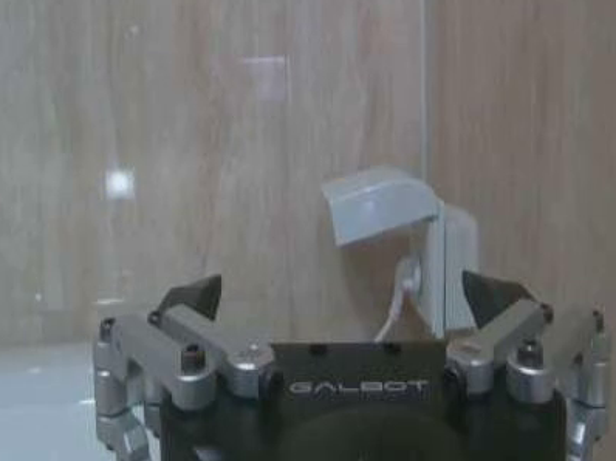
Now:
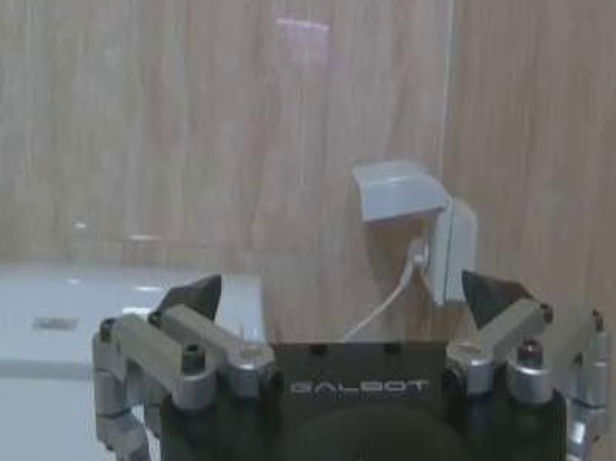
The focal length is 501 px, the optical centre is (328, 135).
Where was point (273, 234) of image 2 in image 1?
[231, 278]
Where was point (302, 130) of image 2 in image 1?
[258, 148]
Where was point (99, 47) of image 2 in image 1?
[0, 76]
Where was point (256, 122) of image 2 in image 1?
[201, 145]
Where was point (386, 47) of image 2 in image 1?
[350, 37]
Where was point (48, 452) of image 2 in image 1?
out of view
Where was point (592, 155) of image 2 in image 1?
out of view
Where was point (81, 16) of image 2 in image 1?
out of view
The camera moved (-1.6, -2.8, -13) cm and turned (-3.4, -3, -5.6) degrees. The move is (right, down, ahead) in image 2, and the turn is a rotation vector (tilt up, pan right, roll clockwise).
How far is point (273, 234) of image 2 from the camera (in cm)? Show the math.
In image 1: (231, 278)
Lens distortion: small, but non-square pixels can throw off triangulation
Estimated depth ≈ 79.4 cm
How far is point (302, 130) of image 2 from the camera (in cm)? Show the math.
In image 1: (258, 148)
Lens distortion: small
With the camera's turn undone = (258, 148) rotated by (3.4, 3, 5.6) degrees = (285, 113)
Parallax in x = 285 − 302 = -17 px
Pixels from centre = 285 − 328 = -43 px
Depth = (focal length × move right − pixels from centre × move ahead) ÷ parallax = (501 × (-1.6) − (-43) × (-13)) ÷ (-17) = (-801.6 − 559) ÷ (-17) = -1360.6 ÷ (-17) = 80.0 cm
